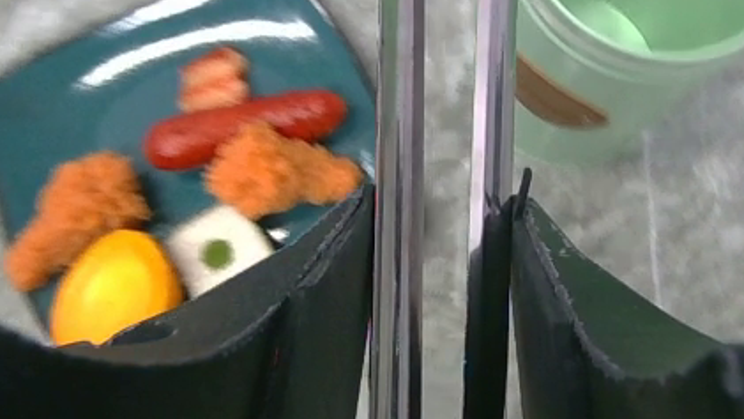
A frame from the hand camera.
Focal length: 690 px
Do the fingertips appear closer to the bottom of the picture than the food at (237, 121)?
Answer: Yes.
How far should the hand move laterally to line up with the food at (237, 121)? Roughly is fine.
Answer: Should be 11 centimetres left.
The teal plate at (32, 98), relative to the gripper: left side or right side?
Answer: Should be left.
